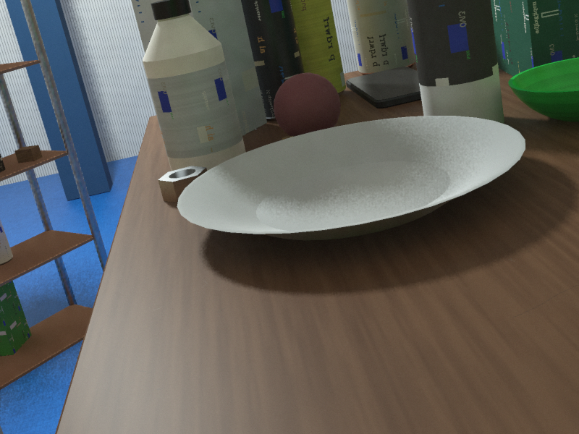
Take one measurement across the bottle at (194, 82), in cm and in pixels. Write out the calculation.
Real span ~ 6.4 cm
Opposite edges: (150, 93), (228, 74)
Span in the image = sqrt((228 - 150)**2 + (93 - 74)**2) = 80 px
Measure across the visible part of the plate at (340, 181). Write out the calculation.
Real span ~ 20.8 cm
Opposite edges: (179, 211), (525, 148)
Span in the image = sqrt((525 - 179)**2 + (211 - 148)**2) = 352 px
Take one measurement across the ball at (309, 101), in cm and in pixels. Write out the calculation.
Real span ~ 5.5 cm
Opposite edges: (273, 110), (338, 95)
Span in the image = sqrt((338 - 273)**2 + (110 - 95)**2) = 67 px
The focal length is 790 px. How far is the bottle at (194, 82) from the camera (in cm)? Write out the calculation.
Depth = focal length * real span / span in the image = 790 * 6.4 / 80 = 63.2 cm
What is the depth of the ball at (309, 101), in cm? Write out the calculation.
Depth = focal length * real span / span in the image = 790 * 5.5 / 67 = 64.9 cm
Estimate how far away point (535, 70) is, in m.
0.62
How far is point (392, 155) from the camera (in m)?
0.56
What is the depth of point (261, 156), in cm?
58.0
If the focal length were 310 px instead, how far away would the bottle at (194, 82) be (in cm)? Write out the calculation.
Depth = focal length * real span / span in the image = 310 * 6.4 / 80 = 24.8 cm
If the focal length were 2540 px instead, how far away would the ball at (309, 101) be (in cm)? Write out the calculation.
Depth = focal length * real span / span in the image = 2540 * 5.5 / 67 = 208.5 cm
